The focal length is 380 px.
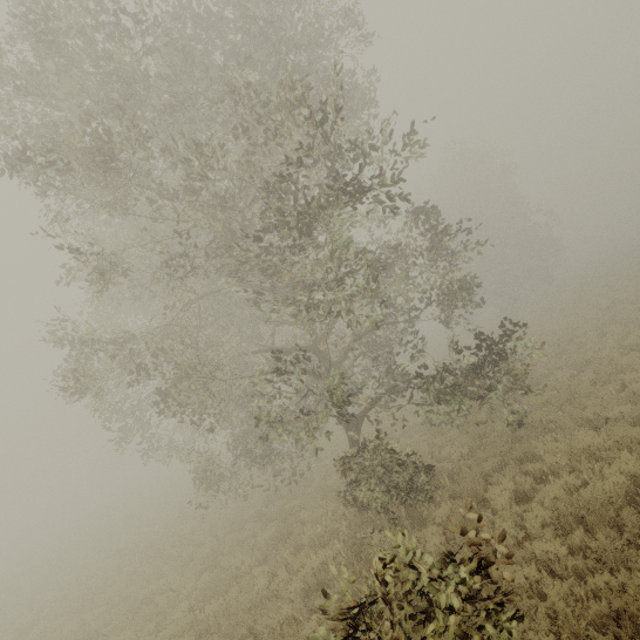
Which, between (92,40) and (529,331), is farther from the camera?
(529,331)

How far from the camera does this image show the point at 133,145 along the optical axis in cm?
791

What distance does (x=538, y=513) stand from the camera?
7598 mm

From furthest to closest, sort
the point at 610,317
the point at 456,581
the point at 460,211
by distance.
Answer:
the point at 460,211, the point at 610,317, the point at 456,581

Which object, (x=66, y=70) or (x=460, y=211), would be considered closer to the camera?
(x=66, y=70)

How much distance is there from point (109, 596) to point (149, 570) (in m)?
1.48

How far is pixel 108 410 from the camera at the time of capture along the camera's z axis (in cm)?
1816

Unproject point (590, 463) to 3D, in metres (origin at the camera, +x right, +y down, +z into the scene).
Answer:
(6.16, 3.26, 8.54)

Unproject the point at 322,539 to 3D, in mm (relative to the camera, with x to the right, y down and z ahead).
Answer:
(91, 6382, 11053)

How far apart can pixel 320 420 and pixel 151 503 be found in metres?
26.2

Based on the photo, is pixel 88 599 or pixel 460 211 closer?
pixel 88 599

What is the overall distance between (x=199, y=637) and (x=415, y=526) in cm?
619

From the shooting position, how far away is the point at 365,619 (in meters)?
3.61

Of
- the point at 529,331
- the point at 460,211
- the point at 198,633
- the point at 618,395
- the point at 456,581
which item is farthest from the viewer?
the point at 460,211

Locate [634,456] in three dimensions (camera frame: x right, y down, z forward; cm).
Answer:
(666, 288, 791)

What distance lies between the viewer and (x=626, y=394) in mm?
10892

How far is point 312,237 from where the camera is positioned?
744cm

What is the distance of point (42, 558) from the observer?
27997 mm

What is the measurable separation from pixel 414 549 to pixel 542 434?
878 cm

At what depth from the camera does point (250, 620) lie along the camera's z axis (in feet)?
29.7

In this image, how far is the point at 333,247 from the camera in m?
6.94
